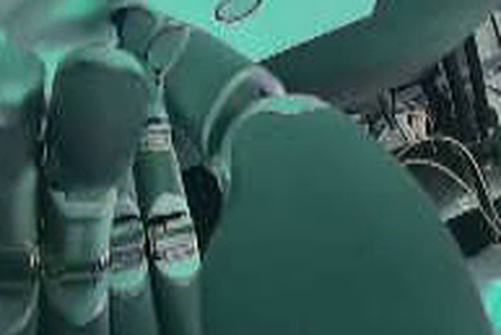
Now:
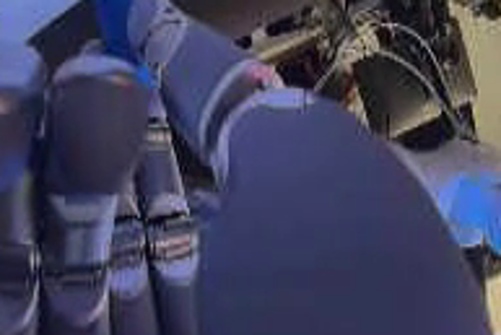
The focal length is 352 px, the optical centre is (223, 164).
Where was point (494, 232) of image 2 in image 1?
out of view
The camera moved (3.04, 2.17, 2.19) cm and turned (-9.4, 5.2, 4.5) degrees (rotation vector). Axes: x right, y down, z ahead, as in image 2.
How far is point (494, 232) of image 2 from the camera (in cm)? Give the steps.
Match in image 1: out of view, so can't triangulate
Estimated depth ≈ 42.2 cm
